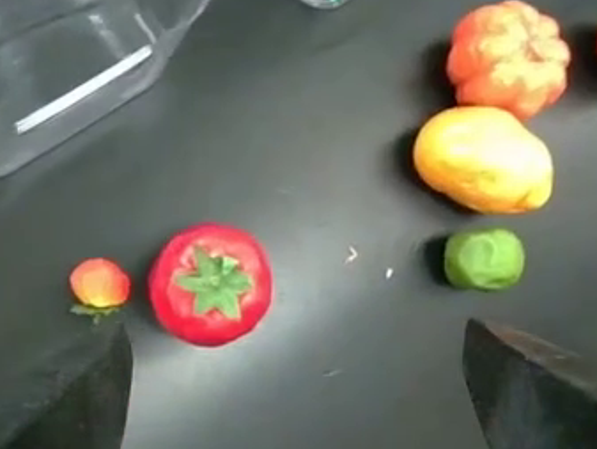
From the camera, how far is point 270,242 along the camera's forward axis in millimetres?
376

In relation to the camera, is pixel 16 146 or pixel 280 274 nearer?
pixel 16 146

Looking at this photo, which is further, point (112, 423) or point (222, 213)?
point (222, 213)

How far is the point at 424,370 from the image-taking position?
403 mm

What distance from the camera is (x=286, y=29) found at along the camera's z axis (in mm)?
395

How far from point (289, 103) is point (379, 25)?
0.303ft

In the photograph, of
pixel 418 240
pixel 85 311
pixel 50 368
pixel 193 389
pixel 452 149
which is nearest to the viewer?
pixel 50 368

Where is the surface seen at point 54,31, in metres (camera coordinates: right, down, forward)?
(-0.151, -0.119, 0.344)

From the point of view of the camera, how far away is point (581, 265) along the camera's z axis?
1.493 feet

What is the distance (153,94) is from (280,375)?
198 mm

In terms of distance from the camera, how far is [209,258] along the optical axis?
303mm

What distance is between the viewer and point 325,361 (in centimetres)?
38.1

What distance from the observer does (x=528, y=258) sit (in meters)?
0.440

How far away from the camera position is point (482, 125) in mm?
381

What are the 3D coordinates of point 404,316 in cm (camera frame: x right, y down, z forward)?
(7.2, 6.4, 40.2)

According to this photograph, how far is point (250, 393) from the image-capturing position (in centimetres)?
36.3

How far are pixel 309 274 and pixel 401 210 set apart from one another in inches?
3.22

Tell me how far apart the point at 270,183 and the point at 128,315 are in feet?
0.406

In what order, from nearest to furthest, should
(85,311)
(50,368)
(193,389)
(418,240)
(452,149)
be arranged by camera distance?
1. (50,368)
2. (85,311)
3. (193,389)
4. (452,149)
5. (418,240)

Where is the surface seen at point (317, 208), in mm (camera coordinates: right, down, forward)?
(12, -10, 389)

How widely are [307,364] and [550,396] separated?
30.3 centimetres

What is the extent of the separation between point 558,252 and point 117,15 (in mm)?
358

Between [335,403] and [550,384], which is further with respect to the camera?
[335,403]
